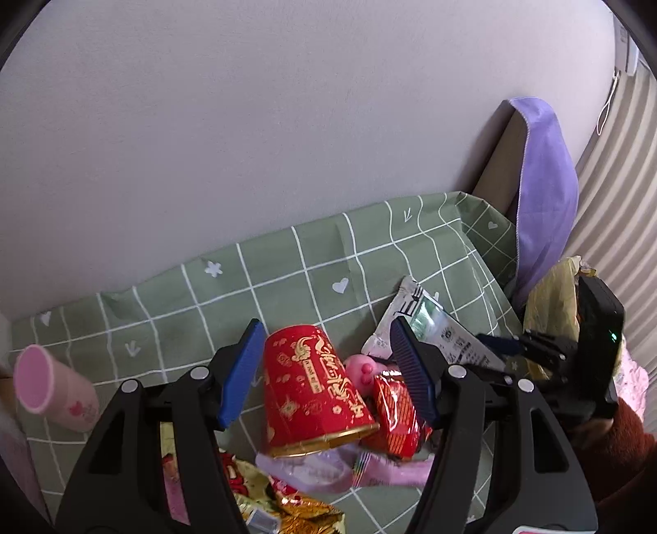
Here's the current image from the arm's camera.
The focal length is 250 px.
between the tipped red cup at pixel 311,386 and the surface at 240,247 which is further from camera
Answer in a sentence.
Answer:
In terms of distance to the camera, between the tipped red cup at pixel 311,386 and the surface at 240,247 the larger belongs to the surface at 240,247.
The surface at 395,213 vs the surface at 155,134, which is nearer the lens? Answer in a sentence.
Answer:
Out of the surface at 395,213 and the surface at 155,134, closest to the camera is the surface at 155,134.
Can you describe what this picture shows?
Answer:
Black gripper jaws with blue pads reach over a green checked cloth holding cups and shiny wrappers, with another gripper held by a person on the right.
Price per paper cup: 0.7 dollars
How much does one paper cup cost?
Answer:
One paper cup costs 0.7 dollars.
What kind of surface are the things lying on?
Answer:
They are on a green cloth with a white grid and small white shapes such as hearts.
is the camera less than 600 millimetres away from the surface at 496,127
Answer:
Yep
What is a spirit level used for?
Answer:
A spirit level is used to check whether a surface is perfectly horizontal or vertical.
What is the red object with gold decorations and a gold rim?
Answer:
It is a red paper cup with gold patterns, resting upside down.
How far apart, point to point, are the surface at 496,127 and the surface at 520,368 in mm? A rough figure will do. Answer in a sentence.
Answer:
The distance from the surface at 496,127 to the surface at 520,368 is 332 millimetres.
